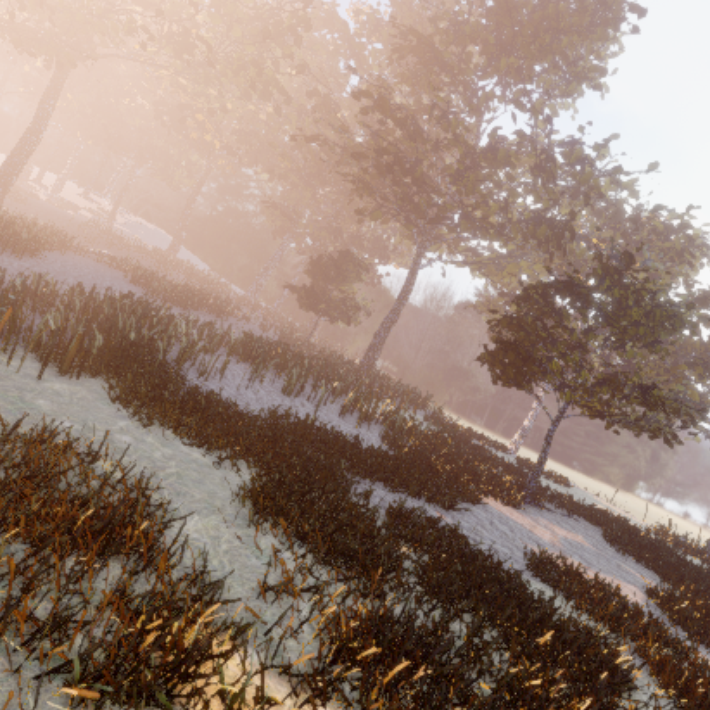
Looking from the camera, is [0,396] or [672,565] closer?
[0,396]

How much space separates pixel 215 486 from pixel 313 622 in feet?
10.2

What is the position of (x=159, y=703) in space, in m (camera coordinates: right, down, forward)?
(-1.50, 2.61, 4.53)

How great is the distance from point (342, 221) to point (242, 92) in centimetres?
1798

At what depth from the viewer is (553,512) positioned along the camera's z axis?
20.0m

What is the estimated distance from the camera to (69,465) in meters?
7.17

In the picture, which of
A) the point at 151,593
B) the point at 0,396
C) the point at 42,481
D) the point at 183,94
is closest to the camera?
the point at 151,593

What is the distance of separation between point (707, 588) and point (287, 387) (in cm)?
1399

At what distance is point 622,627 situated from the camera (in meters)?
10.2

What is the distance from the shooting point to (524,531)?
50.8 feet

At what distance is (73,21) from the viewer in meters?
31.2

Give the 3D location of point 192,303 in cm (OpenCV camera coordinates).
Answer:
(-991, -328, 3292)

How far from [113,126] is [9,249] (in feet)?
119

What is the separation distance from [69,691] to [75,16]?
114ft

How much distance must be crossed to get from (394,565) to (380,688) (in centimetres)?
346

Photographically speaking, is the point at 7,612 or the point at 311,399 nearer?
the point at 7,612

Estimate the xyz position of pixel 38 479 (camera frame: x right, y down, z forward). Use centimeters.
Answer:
(-382, 146, 672)

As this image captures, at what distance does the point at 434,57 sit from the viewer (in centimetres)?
3128

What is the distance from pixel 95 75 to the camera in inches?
1984

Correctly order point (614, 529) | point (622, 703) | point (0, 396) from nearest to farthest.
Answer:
point (622, 703) → point (0, 396) → point (614, 529)

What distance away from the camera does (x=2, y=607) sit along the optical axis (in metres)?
4.25

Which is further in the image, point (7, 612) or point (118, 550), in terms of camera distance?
point (118, 550)

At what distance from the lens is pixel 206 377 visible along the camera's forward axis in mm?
15722
